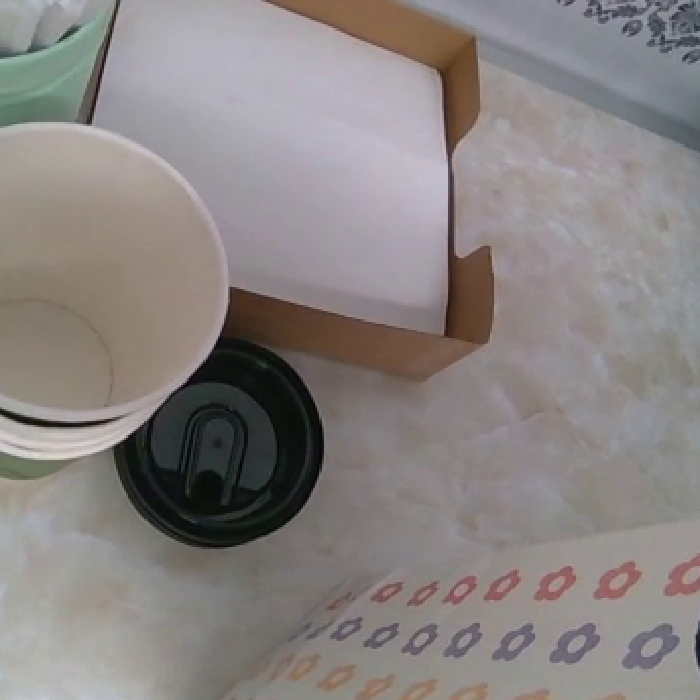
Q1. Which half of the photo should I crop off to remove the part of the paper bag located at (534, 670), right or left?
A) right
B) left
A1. A

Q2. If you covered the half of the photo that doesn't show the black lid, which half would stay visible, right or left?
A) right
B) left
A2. B

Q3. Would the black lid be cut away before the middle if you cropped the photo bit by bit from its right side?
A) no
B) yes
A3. A

